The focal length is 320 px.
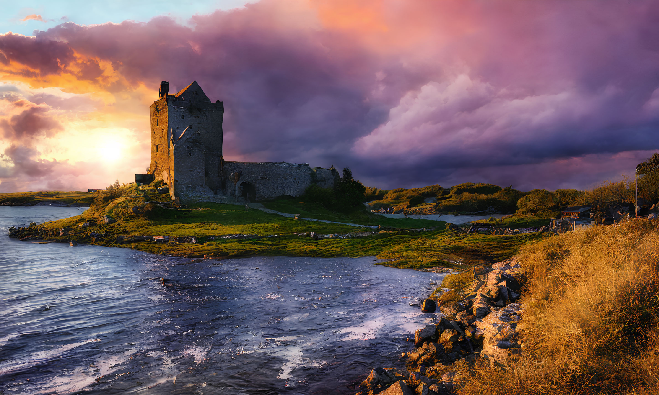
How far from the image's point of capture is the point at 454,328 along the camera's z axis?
21.8ft

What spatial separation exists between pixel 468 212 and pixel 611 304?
66779 millimetres

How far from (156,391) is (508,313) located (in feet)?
23.8

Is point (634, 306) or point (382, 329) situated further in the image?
point (382, 329)

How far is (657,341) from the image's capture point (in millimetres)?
4453

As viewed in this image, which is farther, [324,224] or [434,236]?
[324,224]

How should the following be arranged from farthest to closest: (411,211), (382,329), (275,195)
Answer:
(411,211), (275,195), (382,329)

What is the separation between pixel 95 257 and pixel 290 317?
56.5 feet

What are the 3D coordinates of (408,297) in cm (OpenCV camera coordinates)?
(280, 354, 1114)

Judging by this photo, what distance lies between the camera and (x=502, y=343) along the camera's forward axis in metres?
5.80

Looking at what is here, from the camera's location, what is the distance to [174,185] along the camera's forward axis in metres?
39.4

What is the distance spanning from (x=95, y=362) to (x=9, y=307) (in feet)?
24.0

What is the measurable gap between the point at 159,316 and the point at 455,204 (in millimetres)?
70979

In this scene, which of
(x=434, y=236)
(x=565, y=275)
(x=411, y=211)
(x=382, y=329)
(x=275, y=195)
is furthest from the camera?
(x=411, y=211)

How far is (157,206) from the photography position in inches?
1246

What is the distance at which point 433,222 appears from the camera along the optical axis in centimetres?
4900

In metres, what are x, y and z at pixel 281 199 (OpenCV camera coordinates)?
(-7.52, 0.27, 49.31)

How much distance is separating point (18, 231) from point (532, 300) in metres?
43.6

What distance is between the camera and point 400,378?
17.5 feet

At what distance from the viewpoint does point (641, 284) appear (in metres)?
5.30

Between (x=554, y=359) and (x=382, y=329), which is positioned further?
(x=382, y=329)

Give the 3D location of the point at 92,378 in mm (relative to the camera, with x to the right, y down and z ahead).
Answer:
(-4694, 3582, 6266)

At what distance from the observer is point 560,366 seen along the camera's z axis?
4070 mm
